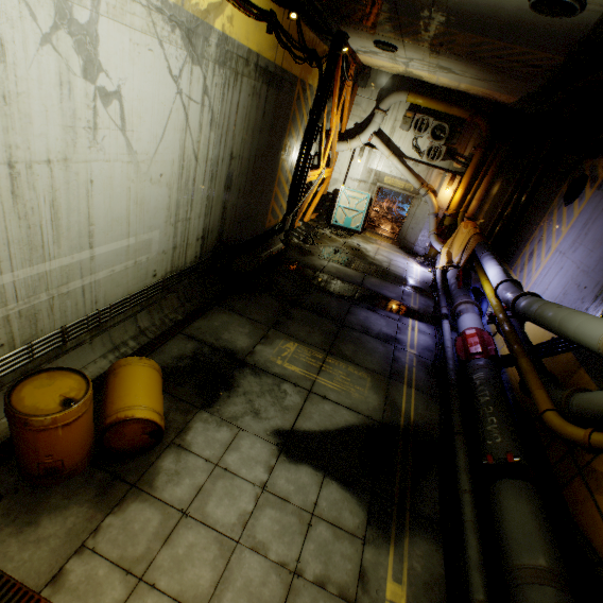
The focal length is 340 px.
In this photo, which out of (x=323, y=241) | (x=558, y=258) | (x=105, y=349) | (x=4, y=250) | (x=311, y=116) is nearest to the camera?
(x=4, y=250)

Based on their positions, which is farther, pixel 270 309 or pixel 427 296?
pixel 427 296

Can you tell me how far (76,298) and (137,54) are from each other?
349 cm

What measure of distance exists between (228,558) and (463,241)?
1396 cm

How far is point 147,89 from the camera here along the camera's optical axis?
16.1 ft

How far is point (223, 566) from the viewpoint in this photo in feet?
12.5

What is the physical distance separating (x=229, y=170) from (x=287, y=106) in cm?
313

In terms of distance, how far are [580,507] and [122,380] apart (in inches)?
278

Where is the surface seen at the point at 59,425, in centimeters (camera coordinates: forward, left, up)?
(367, 260, -134)

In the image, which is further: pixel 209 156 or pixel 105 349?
pixel 209 156

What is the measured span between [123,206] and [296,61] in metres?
6.63

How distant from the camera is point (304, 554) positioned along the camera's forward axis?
4.14 meters

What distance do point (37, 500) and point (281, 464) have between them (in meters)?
3.01

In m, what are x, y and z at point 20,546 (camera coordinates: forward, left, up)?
(3.52, 2.92, -2.55)

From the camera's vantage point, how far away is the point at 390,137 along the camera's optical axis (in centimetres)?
1647

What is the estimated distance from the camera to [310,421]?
6.00 metres

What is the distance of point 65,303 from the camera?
496 cm

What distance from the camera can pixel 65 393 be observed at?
387 centimetres

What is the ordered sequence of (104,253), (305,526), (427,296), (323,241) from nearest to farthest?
(305,526) → (104,253) → (427,296) → (323,241)

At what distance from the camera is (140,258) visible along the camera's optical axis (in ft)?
20.2

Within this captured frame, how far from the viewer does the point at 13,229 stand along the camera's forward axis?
3.91 meters

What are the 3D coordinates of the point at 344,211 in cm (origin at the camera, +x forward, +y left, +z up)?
(1742, -221, 458)

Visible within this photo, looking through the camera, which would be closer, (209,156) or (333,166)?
(209,156)
